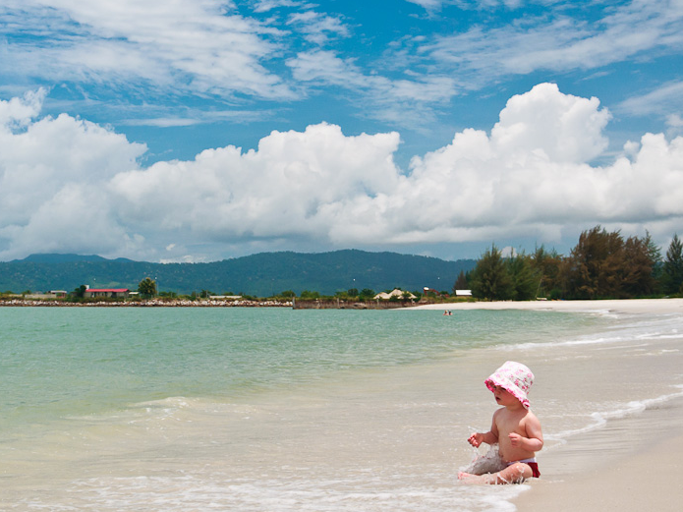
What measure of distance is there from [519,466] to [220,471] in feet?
9.79

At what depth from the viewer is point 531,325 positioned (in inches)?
1883

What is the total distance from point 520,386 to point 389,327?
49.2 meters

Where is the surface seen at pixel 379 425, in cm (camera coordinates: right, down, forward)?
(50, 236, 1003)

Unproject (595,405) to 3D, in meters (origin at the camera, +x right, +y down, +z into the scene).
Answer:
(3.68, 2.20, 10.95)

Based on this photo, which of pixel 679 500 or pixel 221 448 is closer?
pixel 679 500

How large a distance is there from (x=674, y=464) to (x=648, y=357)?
1289 centimetres

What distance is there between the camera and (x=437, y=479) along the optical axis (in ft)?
21.8

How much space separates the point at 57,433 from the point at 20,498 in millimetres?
4092

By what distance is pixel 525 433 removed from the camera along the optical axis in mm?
6426

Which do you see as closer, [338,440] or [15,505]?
[15,505]

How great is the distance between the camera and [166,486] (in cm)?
661

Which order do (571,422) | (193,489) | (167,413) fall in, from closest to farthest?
(193,489)
(571,422)
(167,413)

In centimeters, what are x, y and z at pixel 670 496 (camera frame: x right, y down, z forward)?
(226, 167, 525)

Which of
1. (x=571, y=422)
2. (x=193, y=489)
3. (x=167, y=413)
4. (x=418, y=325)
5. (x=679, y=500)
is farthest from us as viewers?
(x=418, y=325)

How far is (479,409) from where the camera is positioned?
1124 cm

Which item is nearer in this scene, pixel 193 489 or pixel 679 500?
pixel 679 500

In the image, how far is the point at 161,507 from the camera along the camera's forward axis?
19.1 feet

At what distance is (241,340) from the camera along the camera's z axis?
3709 centimetres

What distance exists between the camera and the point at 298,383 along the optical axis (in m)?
16.6

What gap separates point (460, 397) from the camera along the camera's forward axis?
12.8 metres

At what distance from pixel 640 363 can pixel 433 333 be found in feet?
78.1

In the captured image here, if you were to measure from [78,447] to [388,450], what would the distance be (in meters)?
4.12
